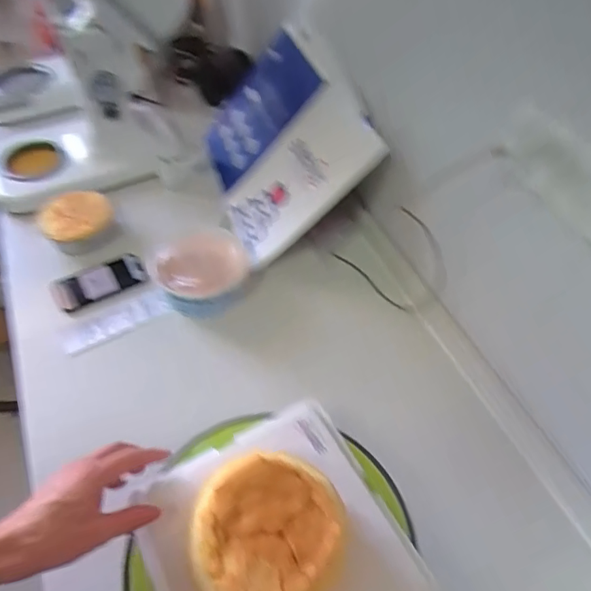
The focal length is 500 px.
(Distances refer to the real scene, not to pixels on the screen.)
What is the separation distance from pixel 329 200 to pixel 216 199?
0.302 m

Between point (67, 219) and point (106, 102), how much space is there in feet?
0.823

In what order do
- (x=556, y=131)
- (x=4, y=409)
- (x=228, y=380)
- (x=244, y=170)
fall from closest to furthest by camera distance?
(x=556, y=131) → (x=228, y=380) → (x=244, y=170) → (x=4, y=409)

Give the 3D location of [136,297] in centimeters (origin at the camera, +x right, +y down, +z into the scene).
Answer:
(-27.5, 0.4, 85.6)

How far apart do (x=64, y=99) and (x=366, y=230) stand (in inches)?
29.44

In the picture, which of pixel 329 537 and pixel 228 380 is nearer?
pixel 329 537

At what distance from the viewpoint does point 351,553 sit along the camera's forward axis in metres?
0.502

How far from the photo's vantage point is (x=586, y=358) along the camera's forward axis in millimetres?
629

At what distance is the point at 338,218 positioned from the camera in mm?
851

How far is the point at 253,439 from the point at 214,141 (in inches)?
30.07

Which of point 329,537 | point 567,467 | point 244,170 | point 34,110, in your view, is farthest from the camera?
point 34,110

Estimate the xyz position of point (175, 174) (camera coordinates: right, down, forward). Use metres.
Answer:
(-0.256, -0.257, 1.057)

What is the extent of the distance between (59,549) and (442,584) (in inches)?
18.09

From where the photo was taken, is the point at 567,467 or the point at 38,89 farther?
the point at 38,89

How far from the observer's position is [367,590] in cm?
48.6

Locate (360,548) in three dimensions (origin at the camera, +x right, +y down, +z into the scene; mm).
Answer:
(66, 258, 506)

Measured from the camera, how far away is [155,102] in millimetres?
1125

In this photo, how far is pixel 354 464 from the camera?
1.821ft

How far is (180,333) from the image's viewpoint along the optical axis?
819 mm

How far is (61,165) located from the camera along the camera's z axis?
101.3cm

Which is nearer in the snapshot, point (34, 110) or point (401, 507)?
point (401, 507)

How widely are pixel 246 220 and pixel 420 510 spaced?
1.927ft

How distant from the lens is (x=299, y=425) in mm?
571
